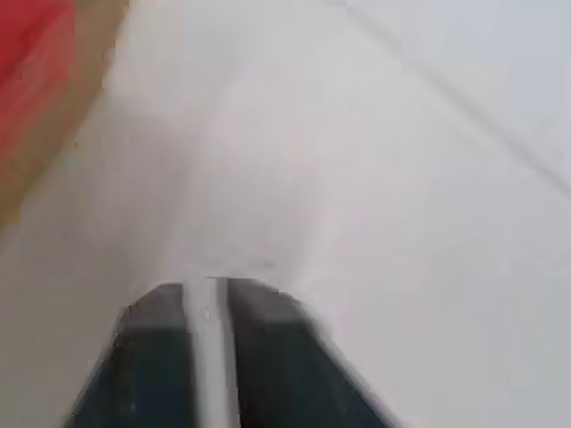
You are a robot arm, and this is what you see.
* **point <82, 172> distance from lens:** 196 mm
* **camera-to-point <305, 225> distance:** 219 mm
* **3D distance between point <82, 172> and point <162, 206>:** 26 mm
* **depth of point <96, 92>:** 208 mm
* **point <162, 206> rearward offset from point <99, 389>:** 132 mm
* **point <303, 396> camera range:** 69 mm
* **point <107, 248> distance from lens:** 179 mm
